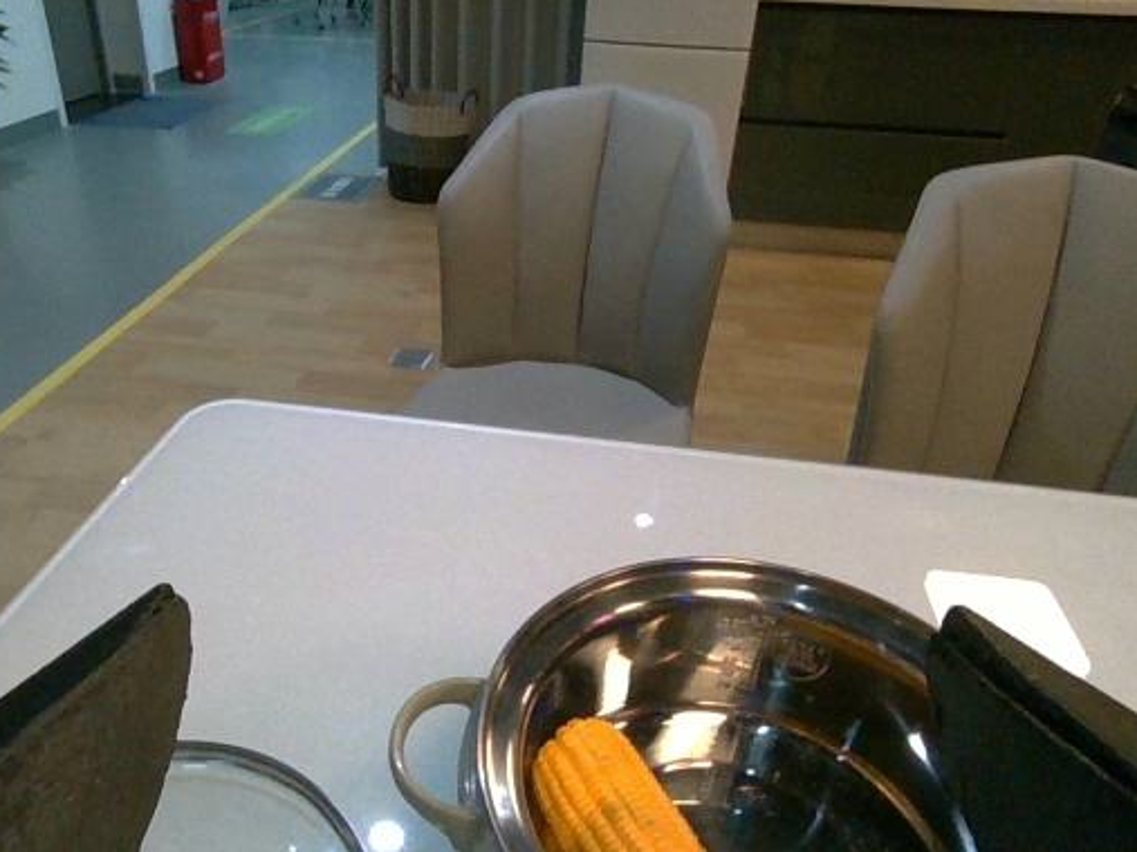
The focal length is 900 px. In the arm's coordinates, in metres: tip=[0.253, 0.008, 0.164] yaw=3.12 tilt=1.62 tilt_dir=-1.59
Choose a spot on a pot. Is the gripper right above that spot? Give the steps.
Pot: pixel (490, 749)
Going straight down, the gripper lands: below the image
Offset right in the image ≈ 0.002 m
Offset up in the image ≈ 0.181 m
Image right, in the arm's axes = (cos(yaw), sin(yaw)) = (cos(3.12), sin(3.12)) = (-1.000, 0.022)
Image up, in the arm's axes = (-sin(yaw), cos(yaw)) = (-0.022, -1.000)
Move = offset right × image right + offset up × image up = 0.002 × (-1.000, 0.022) + 0.181 × (-0.022, -1.000) = (-0.006, -0.181) m
Goal = tip + move = (0.253, 0.008) + (-0.006, -0.181) = (0.247, -0.173) m
Distance to move = √((-0.006)² + (-0.181)²) = 0.181 m
Lined up (within 0.02 m)? 0.181 ≥ 0.02, so no
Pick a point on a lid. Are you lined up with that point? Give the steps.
Lid: pixel (274, 850)
Going straight down, the gripper lands: below the image
Offset right in the image ≈ -0.103 m
Offset up in the image ≈ 0.228 m
Image right, in the arm's axes = (cos(yaw), sin(yaw)) = (cos(3.12), sin(3.12)) = (-1.000, 0.022)
Image up, in the arm's axes = (-sin(yaw), cos(yaw)) = (-0.022, -1.000)
Move = offset right × image right + offset up × image up = -0.103 × (-1.000, 0.022) + 0.228 × (-0.022, -1.000) = (0.098, -0.230) m
Goal = tip + move = (0.253, 0.008) + (0.098, -0.230) = (0.351, -0.222) m
Distance to move = √(0.098² + (-0.230)²) = 0.250 m
Lined up (within 0.02 m)? 0.250 ≥ 0.02, so no
